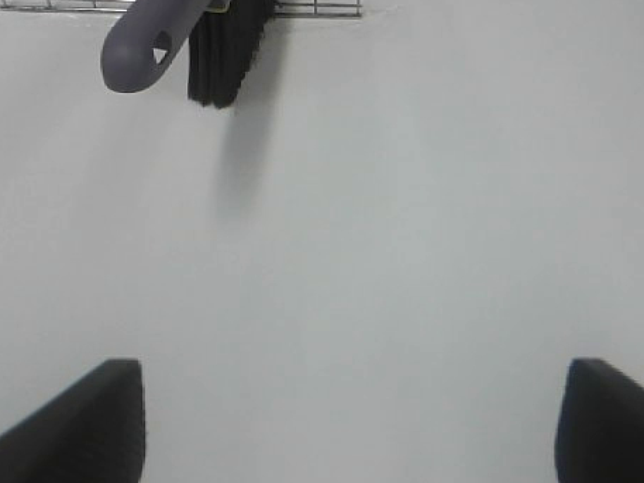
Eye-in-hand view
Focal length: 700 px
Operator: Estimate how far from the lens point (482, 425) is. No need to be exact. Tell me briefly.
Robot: About 37 cm.
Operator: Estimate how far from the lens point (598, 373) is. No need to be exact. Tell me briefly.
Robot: About 11 cm.
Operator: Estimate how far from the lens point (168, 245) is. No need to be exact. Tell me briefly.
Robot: About 44 cm.
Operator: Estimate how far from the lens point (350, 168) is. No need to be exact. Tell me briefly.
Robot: About 49 cm.
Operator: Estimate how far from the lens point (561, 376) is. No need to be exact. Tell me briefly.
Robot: About 39 cm.
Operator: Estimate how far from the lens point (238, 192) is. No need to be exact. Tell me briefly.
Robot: About 47 cm.
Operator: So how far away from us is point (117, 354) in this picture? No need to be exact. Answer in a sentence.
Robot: The depth is 40 cm.
